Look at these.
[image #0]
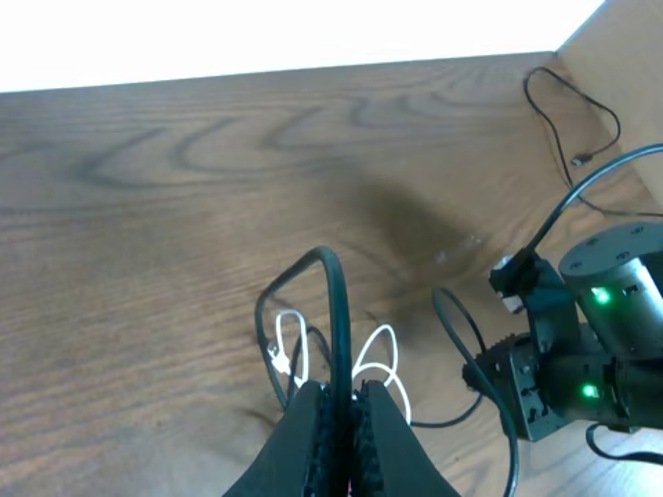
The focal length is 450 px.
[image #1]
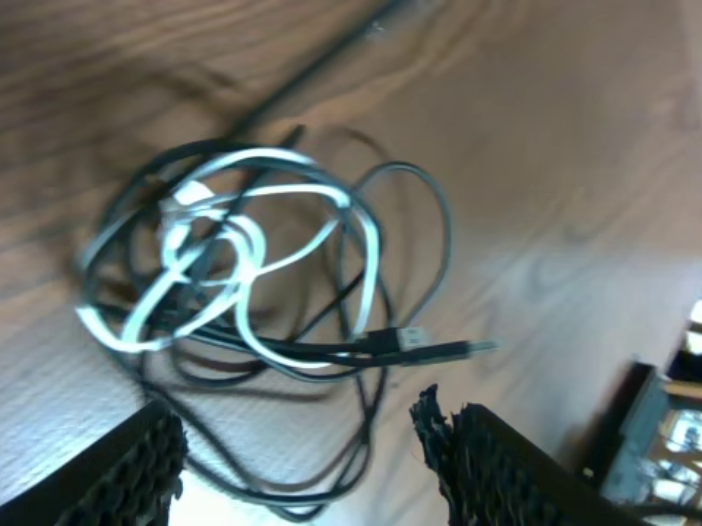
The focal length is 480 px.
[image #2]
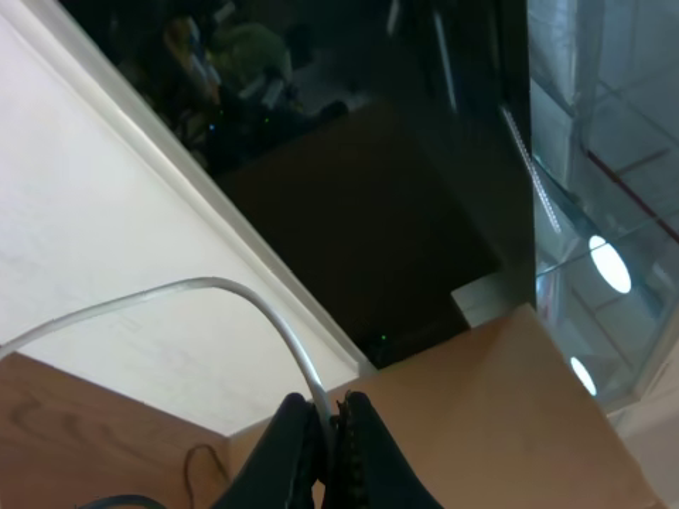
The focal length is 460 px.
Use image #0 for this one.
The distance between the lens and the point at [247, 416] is 0.402 m.
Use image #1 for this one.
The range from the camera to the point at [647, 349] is 0.565 m.
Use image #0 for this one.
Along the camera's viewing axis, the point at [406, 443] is 0.068 m out.
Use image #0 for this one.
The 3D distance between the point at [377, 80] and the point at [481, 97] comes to 0.199 m.
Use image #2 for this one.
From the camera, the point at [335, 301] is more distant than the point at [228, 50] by 0.430 m.
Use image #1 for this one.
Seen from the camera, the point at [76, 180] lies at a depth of 0.197 m.
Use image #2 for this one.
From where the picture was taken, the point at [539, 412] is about 0.899 m away.
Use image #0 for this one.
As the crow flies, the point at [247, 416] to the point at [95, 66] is 0.377 m.
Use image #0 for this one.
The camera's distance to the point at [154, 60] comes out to 0.484 m.
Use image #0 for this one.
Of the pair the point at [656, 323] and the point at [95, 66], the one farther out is the point at [95, 66].
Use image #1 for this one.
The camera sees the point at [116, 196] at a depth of 0.207 m.
